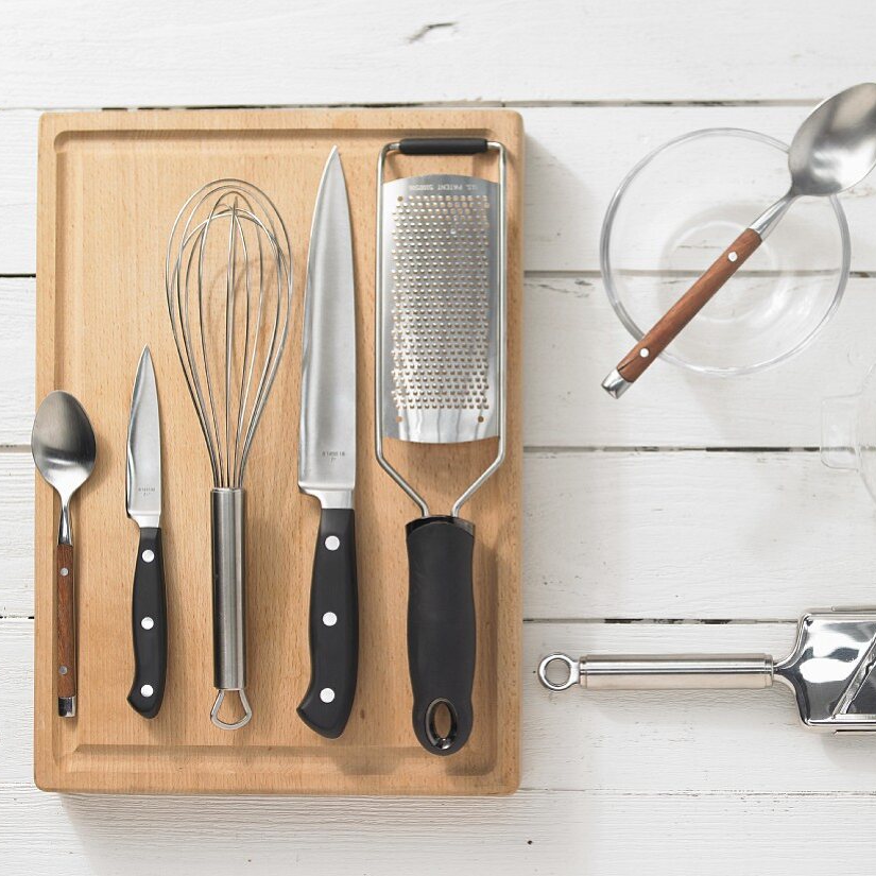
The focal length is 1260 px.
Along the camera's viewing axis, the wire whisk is 0.672m out.
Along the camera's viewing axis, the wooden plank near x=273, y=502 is 0.673m out.
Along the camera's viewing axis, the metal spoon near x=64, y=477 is 0.672m out.
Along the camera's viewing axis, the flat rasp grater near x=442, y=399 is 0.654m out.
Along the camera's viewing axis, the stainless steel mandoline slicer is 0.669m out.
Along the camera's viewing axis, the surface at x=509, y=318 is 0.670m out.
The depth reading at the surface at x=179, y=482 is 0.677m.
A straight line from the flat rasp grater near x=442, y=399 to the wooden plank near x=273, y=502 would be 0.108m long.
